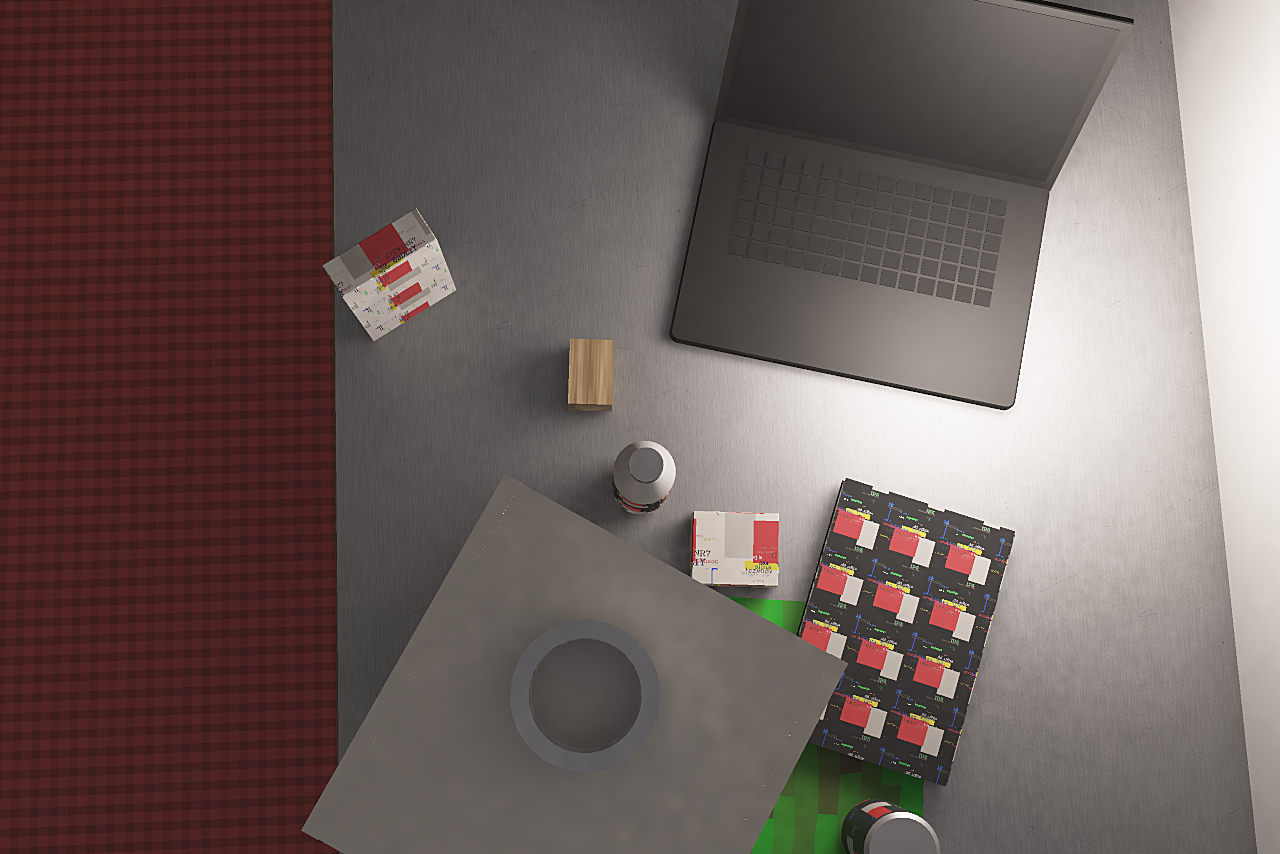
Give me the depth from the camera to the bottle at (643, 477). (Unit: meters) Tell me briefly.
Looks like 1.23 m.
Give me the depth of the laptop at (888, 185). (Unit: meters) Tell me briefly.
Close to 1.43 m.
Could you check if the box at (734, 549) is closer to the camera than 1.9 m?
Yes.
